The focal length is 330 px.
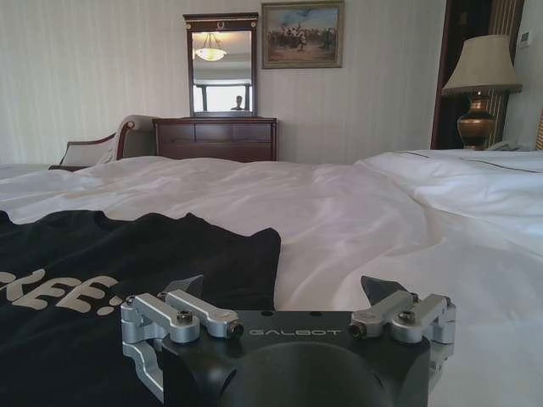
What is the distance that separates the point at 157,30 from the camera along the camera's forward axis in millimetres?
3330

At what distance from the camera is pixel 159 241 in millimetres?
437

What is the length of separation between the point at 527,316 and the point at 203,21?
11.870ft

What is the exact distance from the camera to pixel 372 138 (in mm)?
3391

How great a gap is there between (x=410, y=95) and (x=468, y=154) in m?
2.664

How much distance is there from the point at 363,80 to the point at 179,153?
193.6cm

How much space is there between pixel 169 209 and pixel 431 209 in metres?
0.538

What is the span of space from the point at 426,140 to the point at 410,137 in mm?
163

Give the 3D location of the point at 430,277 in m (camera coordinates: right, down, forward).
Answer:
(0.166, 0.072, 0.336)

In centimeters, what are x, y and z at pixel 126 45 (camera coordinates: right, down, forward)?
(-145.1, -166.9, 338.9)

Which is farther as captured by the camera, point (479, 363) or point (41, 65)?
point (41, 65)

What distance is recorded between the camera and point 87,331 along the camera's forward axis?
0.266 meters

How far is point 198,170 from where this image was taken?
111.1 centimetres

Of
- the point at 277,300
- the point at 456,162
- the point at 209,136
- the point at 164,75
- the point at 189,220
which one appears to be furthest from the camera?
the point at 164,75

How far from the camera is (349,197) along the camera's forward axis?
713mm

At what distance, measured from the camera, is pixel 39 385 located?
21.7cm

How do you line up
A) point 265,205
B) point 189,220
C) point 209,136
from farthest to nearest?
point 209,136
point 265,205
point 189,220

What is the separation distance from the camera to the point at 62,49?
11.316 feet

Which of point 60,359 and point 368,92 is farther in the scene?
point 368,92

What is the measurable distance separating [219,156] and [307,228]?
264.1 centimetres

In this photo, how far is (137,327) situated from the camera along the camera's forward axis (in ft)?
0.544

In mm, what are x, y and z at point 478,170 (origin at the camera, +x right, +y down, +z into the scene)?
(430, -76, 671)

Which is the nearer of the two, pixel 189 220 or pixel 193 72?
pixel 189 220
